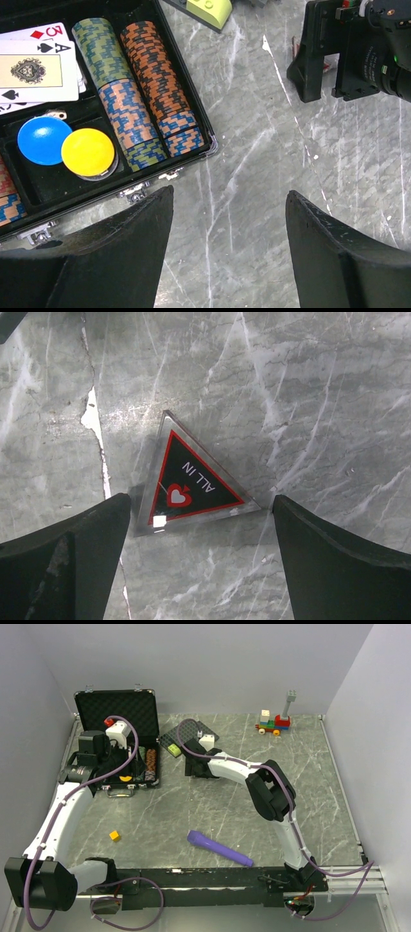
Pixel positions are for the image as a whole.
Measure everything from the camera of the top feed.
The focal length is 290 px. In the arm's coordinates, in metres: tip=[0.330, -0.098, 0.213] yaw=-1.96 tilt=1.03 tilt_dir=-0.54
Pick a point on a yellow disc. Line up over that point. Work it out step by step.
Yellow disc: at (88, 152)
Spot straight below the gripper: (195, 195)
Offset right in the image ≈ -0.113 m
Offset up in the image ≈ 0.042 m
Image right, in the arm's axes = (cos(yaw), sin(yaw)) = (cos(-1.96), sin(-1.96)) = (-0.379, -0.925)
Image up, in the arm's axes = (-sin(yaw), cos(yaw)) = (0.925, -0.379)
Move = offset right × image right + offset up × image up = -0.113 × (-0.379, -0.925) + 0.042 × (0.925, -0.379) = (0.082, 0.089) m
Target = tip + move = (0.330, -0.098) + (0.082, 0.089) = (0.412, -0.009) m
Distance to move = √(0.082² + 0.089²) = 0.121 m
Lined up already (within 0.02 m)? 0.121 ≥ 0.02, so no
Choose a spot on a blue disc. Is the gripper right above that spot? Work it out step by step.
Blue disc: at (44, 140)
Spot straight below the gripper: (195, 195)
Offset right in the image ≈ -0.155 m
Offset up in the image ≈ 0.052 m
Image right, in the arm's axes = (cos(yaw), sin(yaw)) = (cos(-1.96), sin(-1.96)) = (-0.379, -0.925)
Image up, in the arm's axes = (-sin(yaw), cos(yaw)) = (0.925, -0.379)
Move = offset right × image right + offset up × image up = -0.155 × (-0.379, -0.925) + 0.052 × (0.925, -0.379) = (0.107, 0.124) m
Target = tip + move = (0.330, -0.098) + (0.107, 0.124) = (0.437, 0.026) m
Distance to move = √(0.107² + 0.124²) = 0.164 m
Lined up (within 0.02 m)? 0.164 ≥ 0.02, so no
